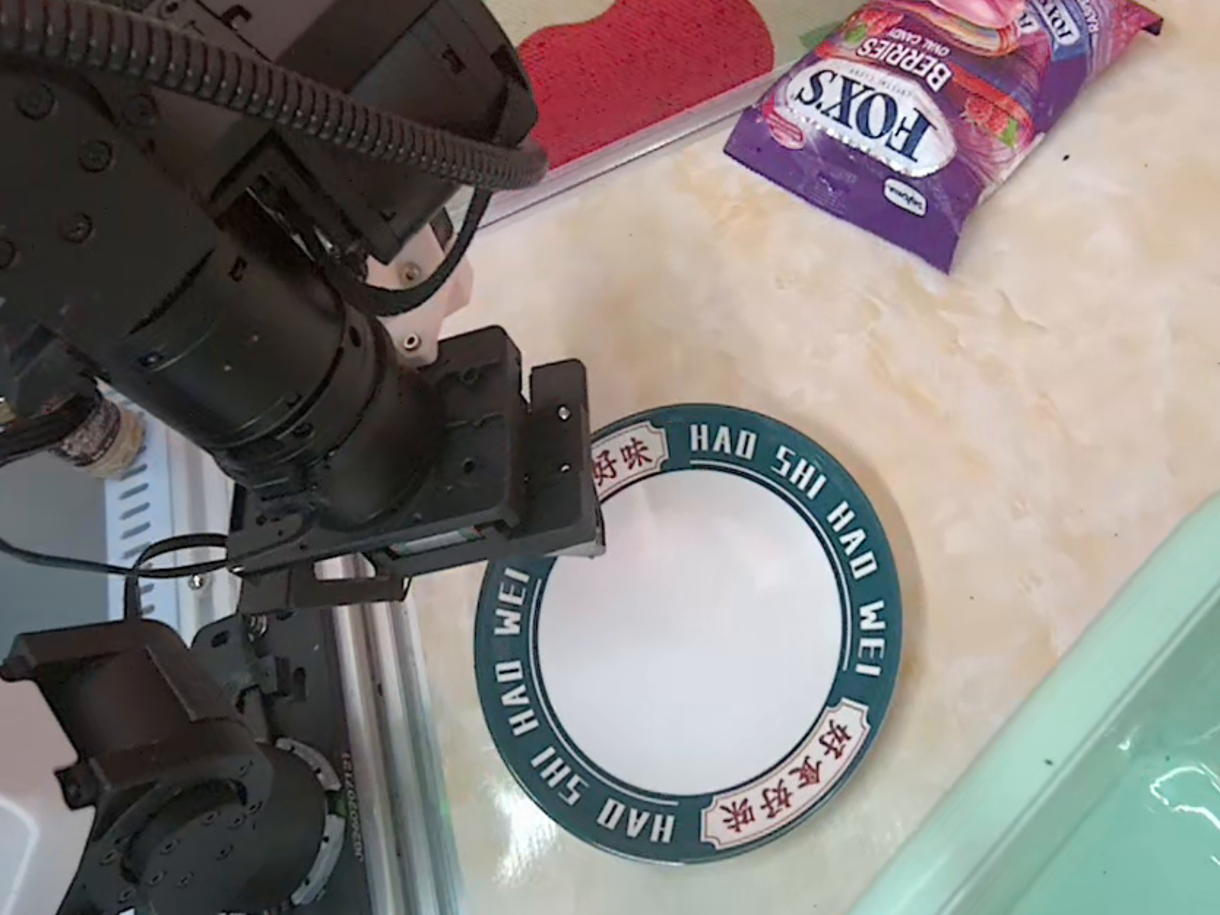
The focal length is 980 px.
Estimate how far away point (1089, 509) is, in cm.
40.3
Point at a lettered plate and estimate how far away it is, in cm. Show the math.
Pixel: (690, 664)
Edges: (554, 818), (836, 460)
Apparent size = √((836 − 554)² + (818 − 460)²) = 456 px
Real size ≈ 18.4 cm
Depth = focal length × real size ÷ apparent size = 980 × 18.4 ÷ 456 = 39.5 cm
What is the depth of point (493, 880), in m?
0.405
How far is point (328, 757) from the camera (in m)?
0.425
